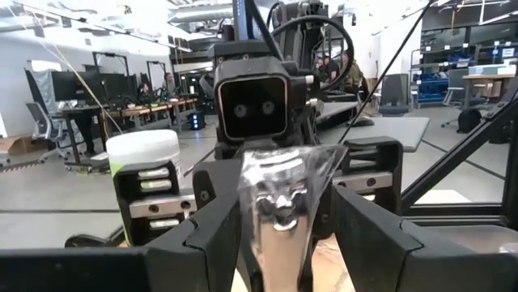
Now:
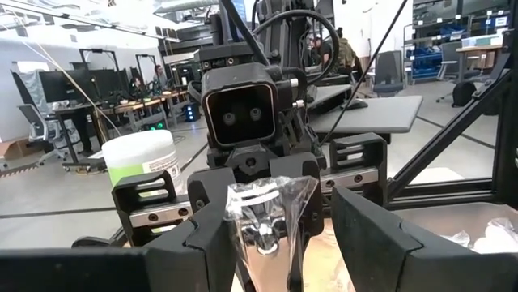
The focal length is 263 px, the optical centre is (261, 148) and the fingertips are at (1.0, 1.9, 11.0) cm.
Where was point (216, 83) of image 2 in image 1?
[230, 72]
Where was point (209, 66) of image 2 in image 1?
[222, 62]
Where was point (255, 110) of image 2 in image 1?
[268, 104]
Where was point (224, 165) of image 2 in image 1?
[232, 158]
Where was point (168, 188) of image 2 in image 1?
[172, 179]
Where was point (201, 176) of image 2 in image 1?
[208, 165]
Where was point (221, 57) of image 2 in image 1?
[236, 52]
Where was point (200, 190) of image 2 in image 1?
[205, 181]
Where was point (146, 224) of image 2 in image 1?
[145, 215]
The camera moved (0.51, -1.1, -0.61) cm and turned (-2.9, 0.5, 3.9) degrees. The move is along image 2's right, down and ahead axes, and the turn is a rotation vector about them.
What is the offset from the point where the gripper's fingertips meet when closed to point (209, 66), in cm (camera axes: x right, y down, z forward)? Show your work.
Same point in image 1: (222, 62)
Lens distortion: small
Corrected for the turn = (222, 62) rotated by (2.9, -0.5, -3.9) degrees = (213, 50)
Disparity in y = 50 - 66 = -16 px
Pixels from centre = 50 - 148 = -98 px
Depth = (focal length × move down - pixels from centre × move ahead) / disparity = (263 × (-1.1) - (-98) × (-0.61)) / (-16) = (-289.3 - 59.78) / (-16) = -349.08 / (-16) = 21.8 cm
Right of the camera = (x - centre x) × depth / focal length = (209 - 261) × 21.8 / 263 = -4.3 cm
Down from the camera = (y - centre y) × depth / focal length = (66 - 148) × 21.8 / 263 = -6.8 cm
From the fingertips = (right, down, depth) - fingertips = (-4.3, -6.8, 21.8) - (1.0, 1.9, 11.0) = (-5.3, -8.7, 10.8) cm
If I closed now, would that point be between the fingertips? no
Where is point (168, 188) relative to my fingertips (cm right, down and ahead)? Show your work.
Same point in image 1: (172, 179)
Lens distortion: small
Corrected for the turn = (172, 179) rotated by (2.9, -0.5, -3.9) degrees = (172, 172)
Disparity in y = 172 - 188 = -16 px
Pixels from centre = 172 - 148 = 24 px
Depth = (focal length × move down - pixels from centre × move ahead) / disparity = (263 × (-1.1) - 24 × (-0.61)) / (-16) = (-289.3 - (-14.64)) / (-16) = -274.66 / (-16) = 17.2 cm
Right of the camera = (x - centre x) × depth / focal length = (168 - 261) × 17.2 / 263 = -6.1 cm
Down from the camera = (y - centre y) × depth / focal length = (188 - 148) × 17.2 / 263 = 2.6 cm
From the fingertips = (right, down, depth) - fingertips = (-6.1, 2.6, 17.2) - (1.0, 1.9, 11.0) = (-7.1, 0.7, 6.2) cm
If I closed now, would that point be between the fingertips? no
